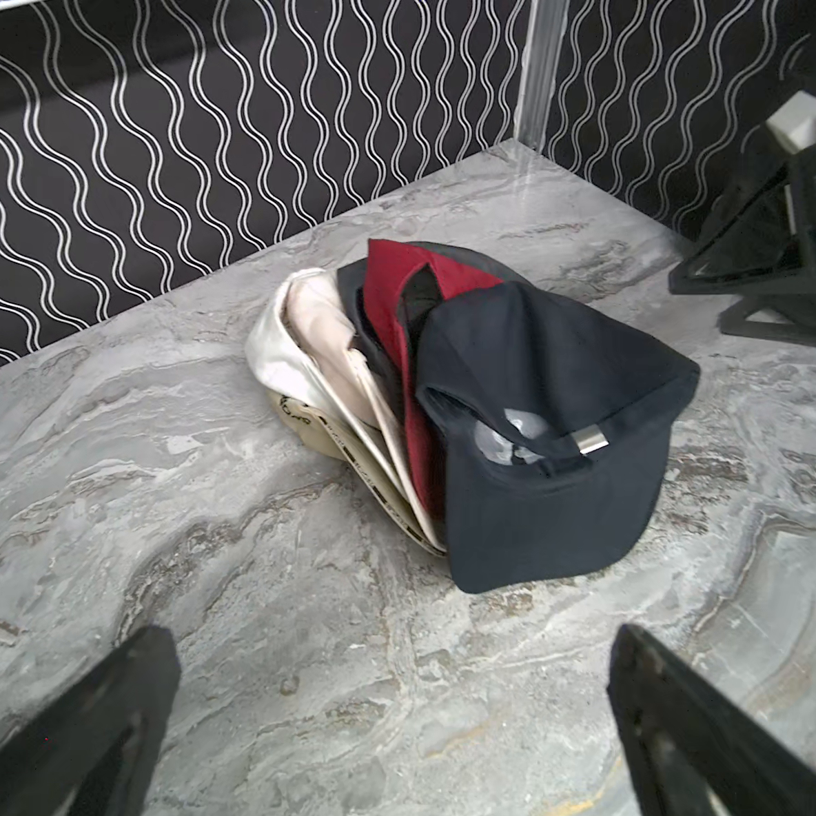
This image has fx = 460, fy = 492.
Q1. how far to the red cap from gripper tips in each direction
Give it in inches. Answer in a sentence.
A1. You'd move 0.2 inches right, 0.7 inches up and 10.8 inches forward.

